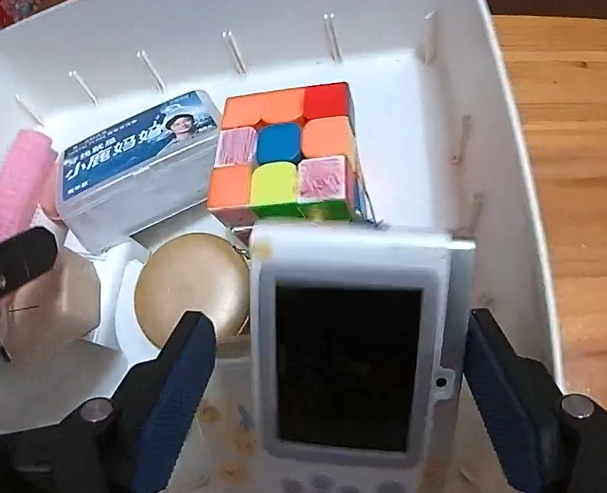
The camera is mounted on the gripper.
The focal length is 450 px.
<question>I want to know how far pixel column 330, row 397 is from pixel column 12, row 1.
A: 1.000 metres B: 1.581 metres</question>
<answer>A</answer>
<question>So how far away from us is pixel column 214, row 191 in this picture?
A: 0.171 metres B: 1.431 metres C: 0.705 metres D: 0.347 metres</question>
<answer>A</answer>
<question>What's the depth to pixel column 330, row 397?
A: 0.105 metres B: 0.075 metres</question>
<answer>A</answer>
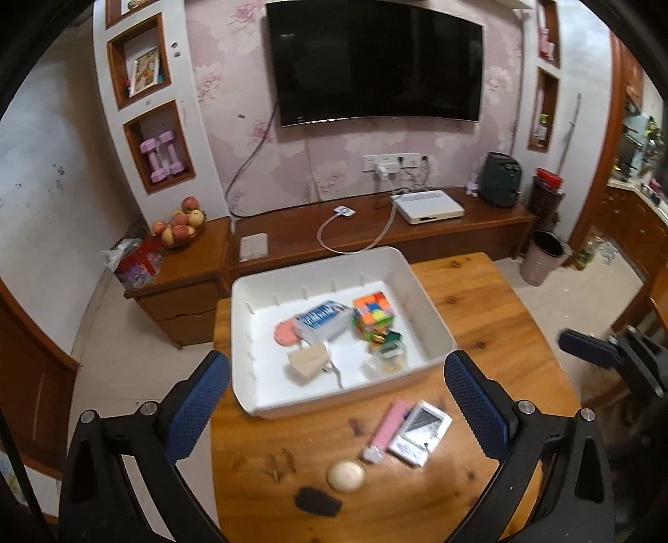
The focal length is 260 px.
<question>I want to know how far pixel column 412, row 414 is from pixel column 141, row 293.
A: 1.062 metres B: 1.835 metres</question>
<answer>A</answer>
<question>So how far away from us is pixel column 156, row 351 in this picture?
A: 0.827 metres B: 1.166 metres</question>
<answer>B</answer>
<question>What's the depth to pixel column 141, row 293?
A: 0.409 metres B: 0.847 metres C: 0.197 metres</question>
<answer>B</answer>
